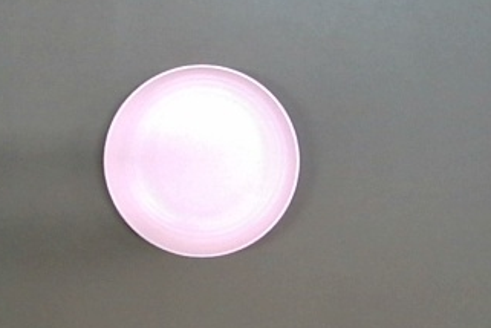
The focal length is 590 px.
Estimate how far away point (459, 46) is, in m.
0.613
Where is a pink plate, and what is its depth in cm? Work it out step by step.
Pixel: (201, 147)
Edges: (133, 92), (270, 229)
Size in pixels = √((270 − 133)² + (229 − 92)²) = 194 px
Actual size ≈ 19.7 cm
Depth = focal length × actual size ÷ size in pixels = 590 × 19.7 ÷ 194 = 59.9 cm
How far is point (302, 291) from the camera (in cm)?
64.7
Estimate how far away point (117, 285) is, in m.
0.639
